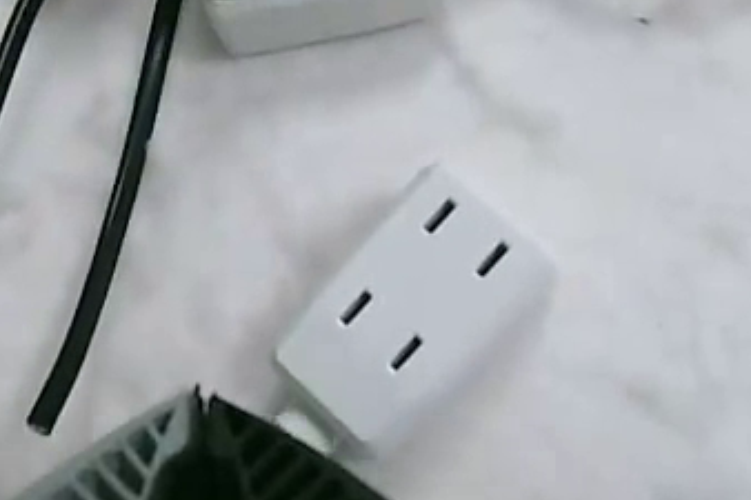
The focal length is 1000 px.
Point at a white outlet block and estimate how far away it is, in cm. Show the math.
Position in the image: (416, 303)
Endpoints: (322, 427), (502, 215)
Size in pixels = √((502 - 322)² + (427 - 215)²) = 278 px
Physical size ≈ 4.8 cm
Distance = focal length × physical size / size in pixels = 1000 × 4.8 / 278 = 17.3 cm
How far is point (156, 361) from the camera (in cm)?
20.1
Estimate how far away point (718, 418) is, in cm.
17.6
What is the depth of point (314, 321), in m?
0.175
